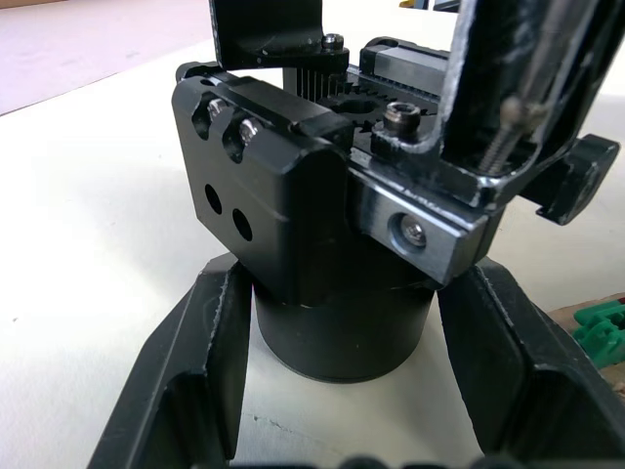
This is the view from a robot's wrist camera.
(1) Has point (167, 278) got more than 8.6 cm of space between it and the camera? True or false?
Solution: True.
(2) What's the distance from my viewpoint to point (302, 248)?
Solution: Around 6.3 cm.
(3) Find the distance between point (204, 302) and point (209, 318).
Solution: Around 0.4 cm.
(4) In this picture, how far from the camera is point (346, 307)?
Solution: Around 7.8 cm.
